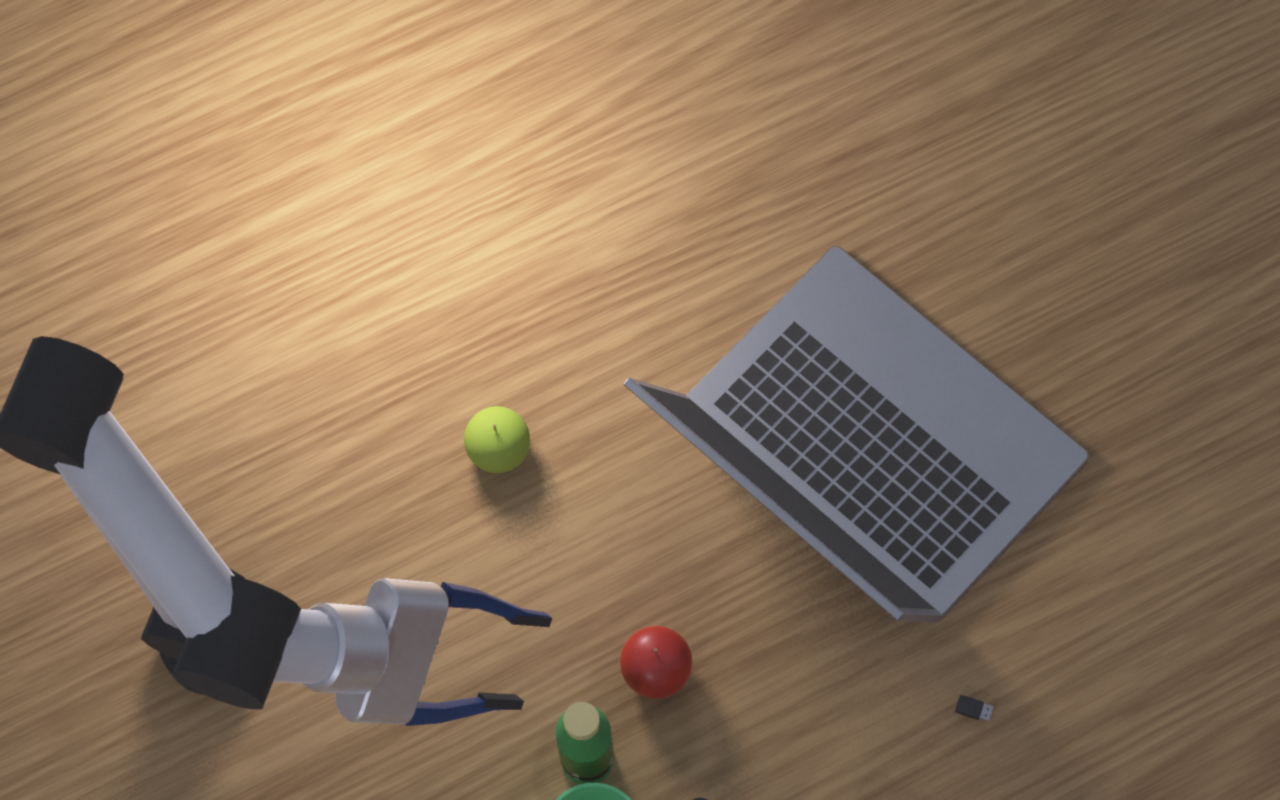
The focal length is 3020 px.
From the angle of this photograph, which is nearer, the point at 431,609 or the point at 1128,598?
the point at 431,609

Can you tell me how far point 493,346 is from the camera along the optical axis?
2817 millimetres

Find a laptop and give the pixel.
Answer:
(875, 439)

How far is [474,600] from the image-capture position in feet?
7.608

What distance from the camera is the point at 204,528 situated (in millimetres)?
2760

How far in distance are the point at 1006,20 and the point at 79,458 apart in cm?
116.2

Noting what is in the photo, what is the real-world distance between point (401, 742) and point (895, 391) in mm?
554

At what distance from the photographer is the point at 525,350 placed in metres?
2.815

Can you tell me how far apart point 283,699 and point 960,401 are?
26.49 inches

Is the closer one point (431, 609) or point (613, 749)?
point (431, 609)

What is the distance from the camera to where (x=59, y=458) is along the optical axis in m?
2.146

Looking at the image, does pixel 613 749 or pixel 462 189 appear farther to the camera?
pixel 462 189

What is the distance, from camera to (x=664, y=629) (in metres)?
2.665

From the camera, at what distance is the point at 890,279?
9.294ft

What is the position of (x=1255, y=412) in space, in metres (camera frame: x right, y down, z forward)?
(0.566, 0.012, 2.778)

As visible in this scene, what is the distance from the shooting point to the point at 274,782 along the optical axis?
8.773ft

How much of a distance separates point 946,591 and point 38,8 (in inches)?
41.52

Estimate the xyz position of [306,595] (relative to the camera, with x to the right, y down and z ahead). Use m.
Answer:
(-0.302, 0.177, 2.735)
